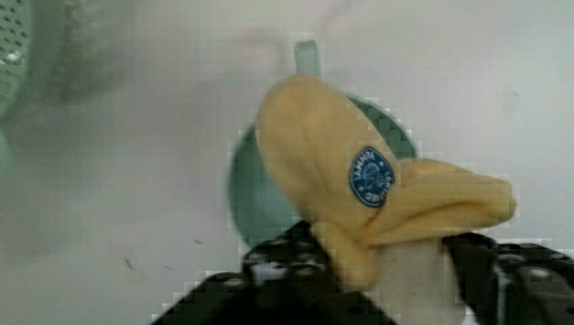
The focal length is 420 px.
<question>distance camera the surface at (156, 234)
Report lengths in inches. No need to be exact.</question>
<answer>I'd say 13 inches.</answer>
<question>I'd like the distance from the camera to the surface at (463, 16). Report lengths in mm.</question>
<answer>The depth is 334 millimetres.</answer>
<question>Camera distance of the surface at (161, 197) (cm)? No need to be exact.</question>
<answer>Looks like 32 centimetres.</answer>
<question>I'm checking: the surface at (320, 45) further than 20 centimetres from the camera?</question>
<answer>yes</answer>
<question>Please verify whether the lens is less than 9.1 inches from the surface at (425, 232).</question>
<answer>yes</answer>
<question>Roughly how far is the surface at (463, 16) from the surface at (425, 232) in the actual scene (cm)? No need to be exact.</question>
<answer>Roughly 26 centimetres in a straight line.</answer>
